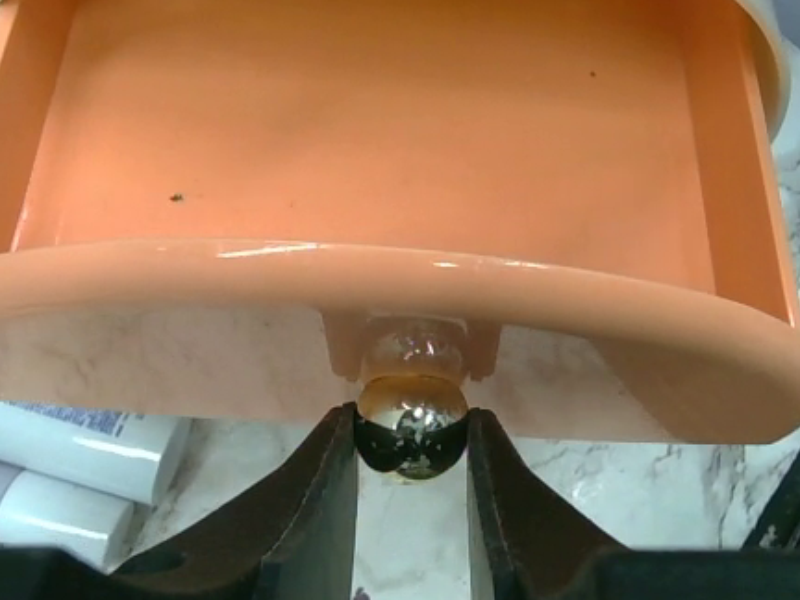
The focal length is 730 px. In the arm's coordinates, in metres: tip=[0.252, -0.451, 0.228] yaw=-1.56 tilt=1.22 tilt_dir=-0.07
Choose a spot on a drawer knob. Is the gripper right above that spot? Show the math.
Drawer knob: pixel (410, 412)
Spot straight below the gripper: (414, 426)
Offset right in the picture ≈ -0.004 m
Offset up in the picture ≈ -0.001 m
Picture right, in the arm's axes = (cos(yaw), sin(yaw)) = (cos(-1.56), sin(-1.56)) = (0.011, -1.000)
Picture up, in the arm's axes = (-sin(yaw), cos(yaw)) = (1.000, 0.011)
Move = offset right × picture right + offset up × picture up = -0.004 × (0.011, -1.000) + (-0.001) × (1.000, 0.011) = (-0.001, 0.004) m
Goal = tip + move = (0.252, -0.451) + (-0.001, 0.004) = (0.251, -0.447) m
Distance to move = √((-0.001)² + 0.004²) = 0.004 m
Lined up (within 0.02 m)? 0.004 < 0.02, so yes
